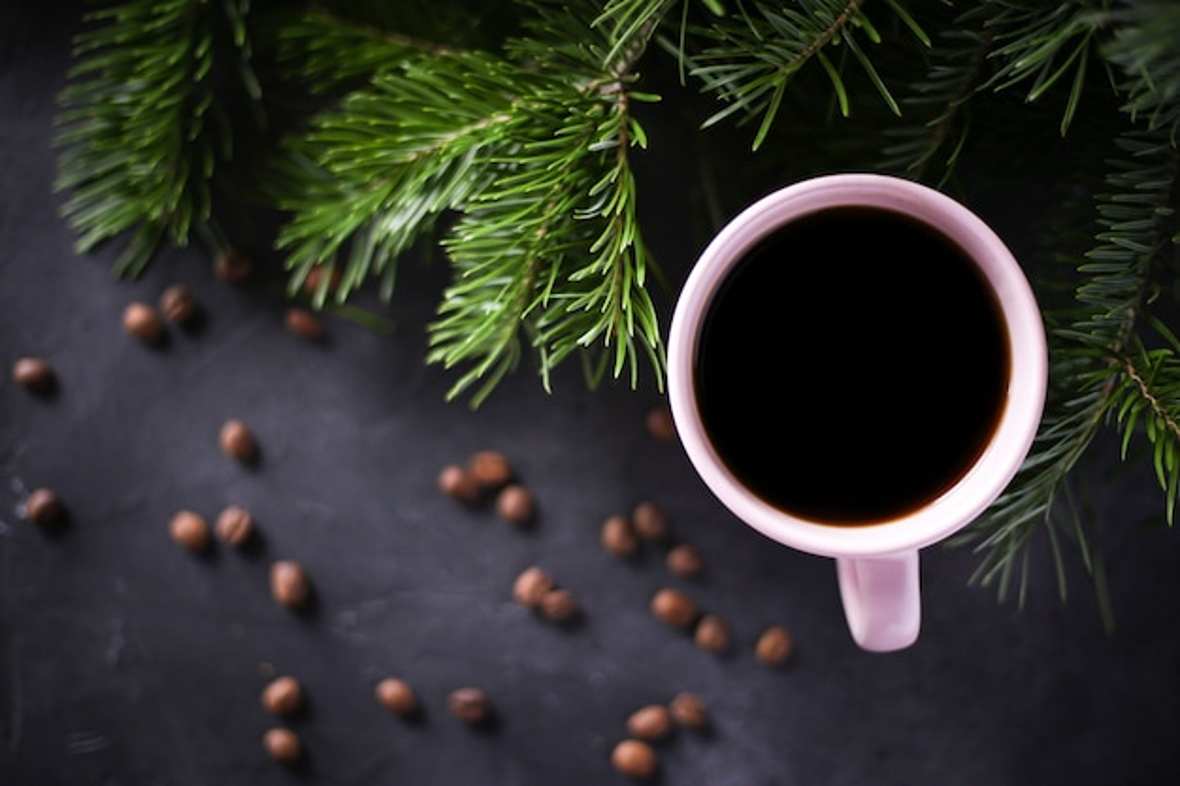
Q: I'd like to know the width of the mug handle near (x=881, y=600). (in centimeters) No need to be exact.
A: 2 cm
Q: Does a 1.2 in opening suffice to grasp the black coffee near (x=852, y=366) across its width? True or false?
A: false
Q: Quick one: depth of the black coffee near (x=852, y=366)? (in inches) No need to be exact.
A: 17 in
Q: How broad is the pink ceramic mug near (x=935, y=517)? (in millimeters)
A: 84 mm
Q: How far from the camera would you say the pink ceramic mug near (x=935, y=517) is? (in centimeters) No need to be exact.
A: 41 cm
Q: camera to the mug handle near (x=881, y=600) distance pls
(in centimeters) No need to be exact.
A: 43 cm
